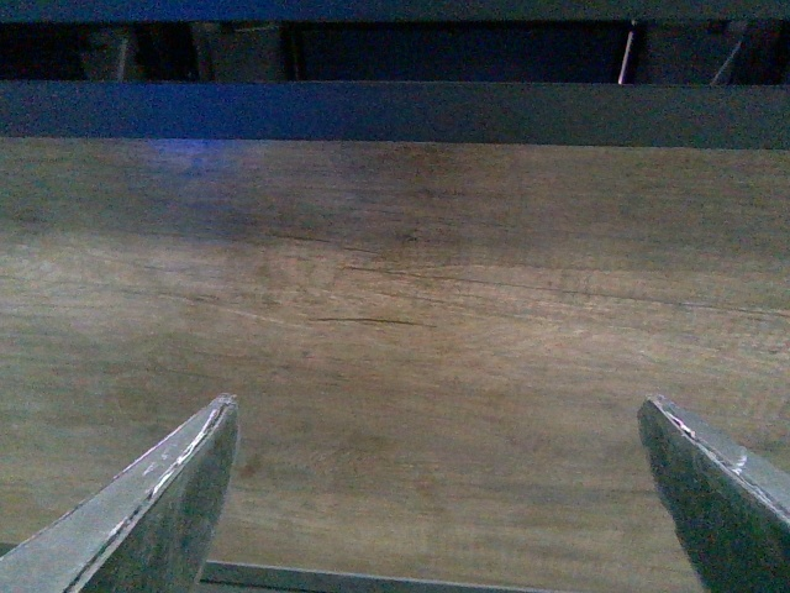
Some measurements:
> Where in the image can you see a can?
I don't see any can in this image.
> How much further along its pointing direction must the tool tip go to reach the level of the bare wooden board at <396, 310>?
Looks like 0.207 metres.
